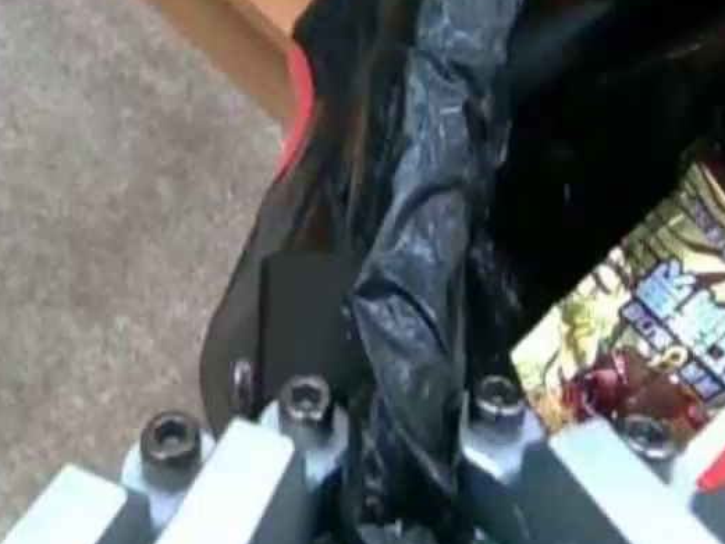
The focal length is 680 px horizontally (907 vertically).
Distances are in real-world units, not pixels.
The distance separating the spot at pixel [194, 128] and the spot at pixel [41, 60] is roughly 11.8 centimeters.
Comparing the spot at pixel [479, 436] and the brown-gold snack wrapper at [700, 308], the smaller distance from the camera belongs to the spot at pixel [479, 436].
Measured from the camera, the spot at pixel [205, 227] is 47.9 centimeters away.
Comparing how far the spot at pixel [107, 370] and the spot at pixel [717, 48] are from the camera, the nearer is the spot at pixel [717, 48].
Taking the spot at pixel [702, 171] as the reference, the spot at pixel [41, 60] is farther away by 22.0 centimeters.
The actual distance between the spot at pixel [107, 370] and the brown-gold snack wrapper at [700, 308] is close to 30.9 centimeters.
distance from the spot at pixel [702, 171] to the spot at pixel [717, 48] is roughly 3.4 centimeters
